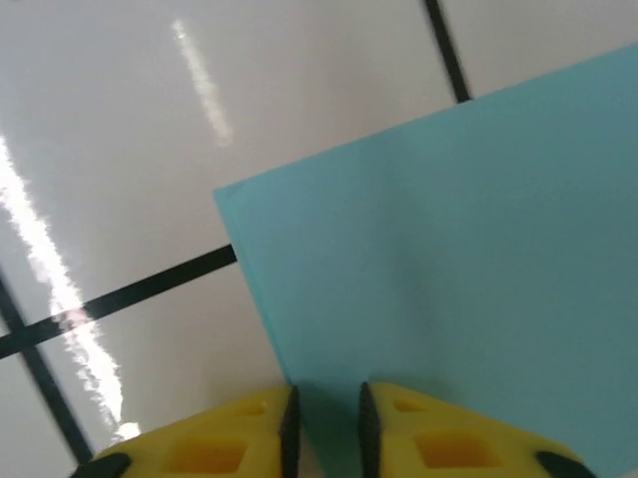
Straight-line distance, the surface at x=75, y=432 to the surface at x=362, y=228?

7.1 cm

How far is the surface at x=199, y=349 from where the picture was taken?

9.2 cm

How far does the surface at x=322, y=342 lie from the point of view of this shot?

9.6 cm

